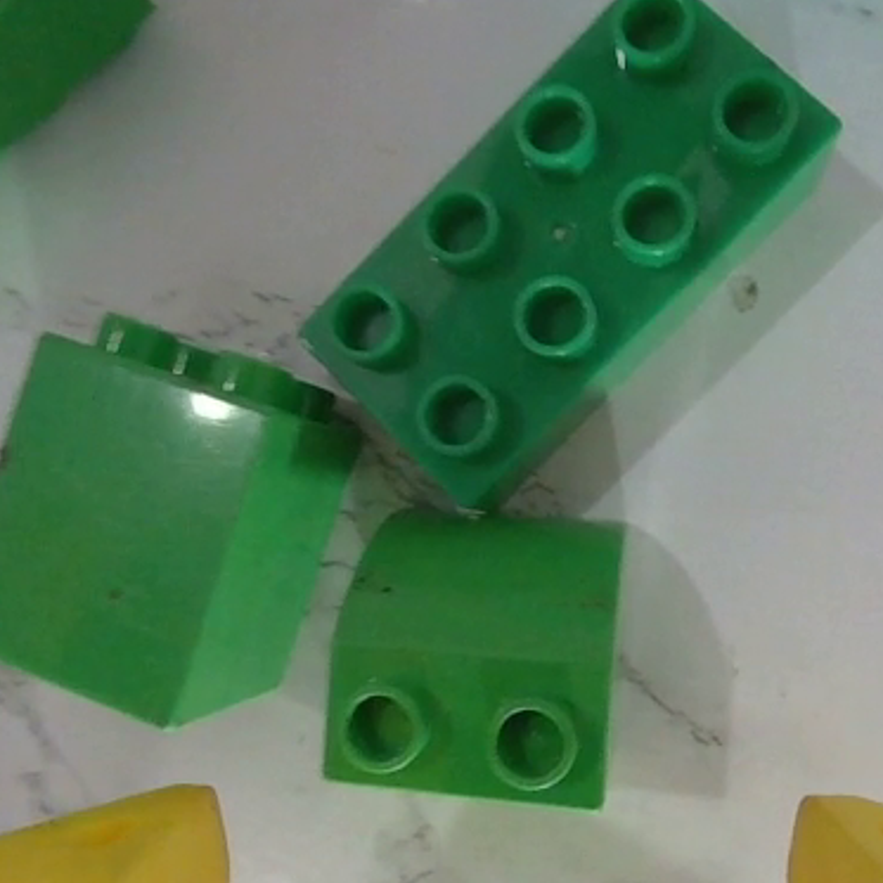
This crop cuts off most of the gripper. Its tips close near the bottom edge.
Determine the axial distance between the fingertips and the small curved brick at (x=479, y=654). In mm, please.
14 millimetres
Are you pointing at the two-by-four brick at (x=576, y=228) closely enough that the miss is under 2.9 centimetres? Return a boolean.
False
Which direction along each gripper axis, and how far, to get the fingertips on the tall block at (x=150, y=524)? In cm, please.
4.0 centimetres to the left, 2.4 centimetres up, 2.3 centimetres forward
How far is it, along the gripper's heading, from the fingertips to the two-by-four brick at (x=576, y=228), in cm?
4.2 centimetres
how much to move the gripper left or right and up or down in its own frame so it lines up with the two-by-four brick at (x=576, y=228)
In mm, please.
7 millimetres to the right, 53 millimetres up
